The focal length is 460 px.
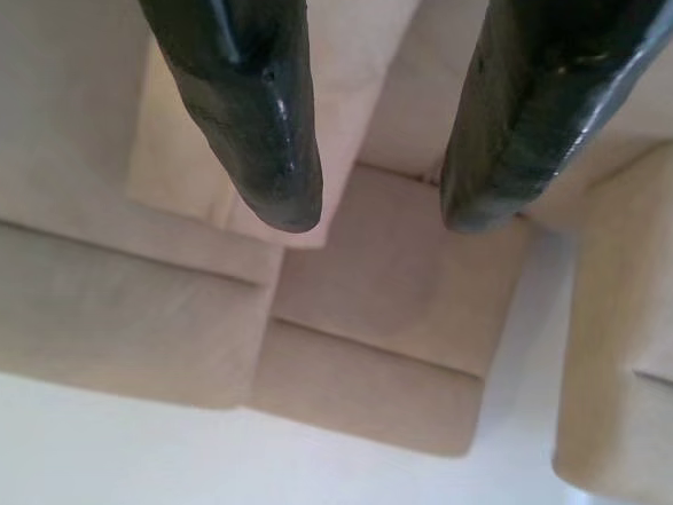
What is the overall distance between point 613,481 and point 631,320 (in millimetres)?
280

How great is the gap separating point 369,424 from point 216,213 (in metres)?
0.633

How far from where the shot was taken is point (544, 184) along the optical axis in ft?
0.237

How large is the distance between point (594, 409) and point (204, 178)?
75.9 centimetres

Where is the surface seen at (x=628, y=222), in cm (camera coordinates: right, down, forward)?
(52.9, -5.4, 83.4)

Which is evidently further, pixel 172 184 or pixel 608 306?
pixel 608 306

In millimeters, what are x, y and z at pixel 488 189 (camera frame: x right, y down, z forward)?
(26, -11, 78)

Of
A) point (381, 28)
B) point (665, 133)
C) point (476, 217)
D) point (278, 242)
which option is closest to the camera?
point (476, 217)

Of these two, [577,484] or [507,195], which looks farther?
[577,484]

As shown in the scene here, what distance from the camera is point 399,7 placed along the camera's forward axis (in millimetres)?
449

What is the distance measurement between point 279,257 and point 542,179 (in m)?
0.620

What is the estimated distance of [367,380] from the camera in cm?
99.1

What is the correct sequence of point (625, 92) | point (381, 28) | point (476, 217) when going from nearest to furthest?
1. point (625, 92)
2. point (476, 217)
3. point (381, 28)

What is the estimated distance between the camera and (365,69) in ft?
1.555

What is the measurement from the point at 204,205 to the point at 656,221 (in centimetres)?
75.9

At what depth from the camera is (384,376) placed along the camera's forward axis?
998 millimetres

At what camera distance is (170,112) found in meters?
0.498

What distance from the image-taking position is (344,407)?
978mm

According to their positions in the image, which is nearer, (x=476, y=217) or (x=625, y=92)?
(x=625, y=92)

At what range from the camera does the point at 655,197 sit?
813 millimetres

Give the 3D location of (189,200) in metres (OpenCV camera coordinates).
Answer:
(-0.175, -0.061, 0.556)

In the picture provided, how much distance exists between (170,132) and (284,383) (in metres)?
0.622

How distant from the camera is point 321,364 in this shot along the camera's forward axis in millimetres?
983
